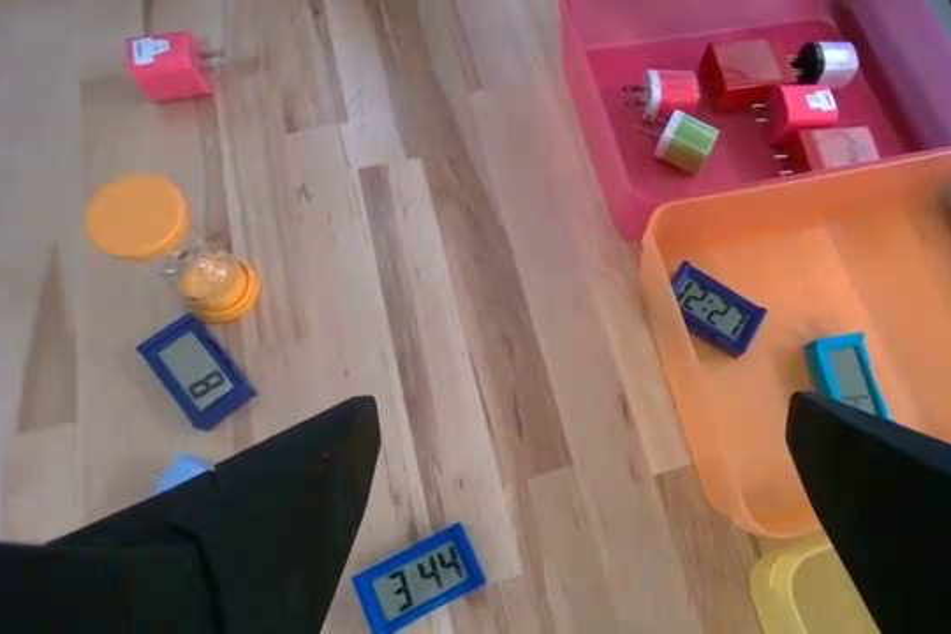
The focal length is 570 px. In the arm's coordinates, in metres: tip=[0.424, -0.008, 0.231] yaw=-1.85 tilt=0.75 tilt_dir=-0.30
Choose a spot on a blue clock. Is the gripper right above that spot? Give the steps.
Blue clock: at (420, 578)
Spot straight below the gripper: (549, 505)
Offset right in the picture ≈ -0.069 m
Offset up in the picture ≈ -0.039 m
Picture right, in the arm's axes = (cos(yaw), sin(yaw)) = (cos(-1.85), sin(-1.85)) = (-0.276, -0.961)
Picture up, in the arm's axes = (-sin(yaw), cos(yaw)) = (0.961, -0.276)
Move = offset right × picture right + offset up × picture up = -0.069 × (-0.276, -0.961) + (-0.039) × (0.961, -0.276) = (-0.018, 0.077) m
New position = tip + move = (0.424, -0.008) + (-0.018, 0.077) = (0.406, 0.069) m
Length of the move = √((-0.018)² + 0.077²) = 0.079 m
Lined up (within 0.02 m)? 0.079 ≥ 0.02, so no
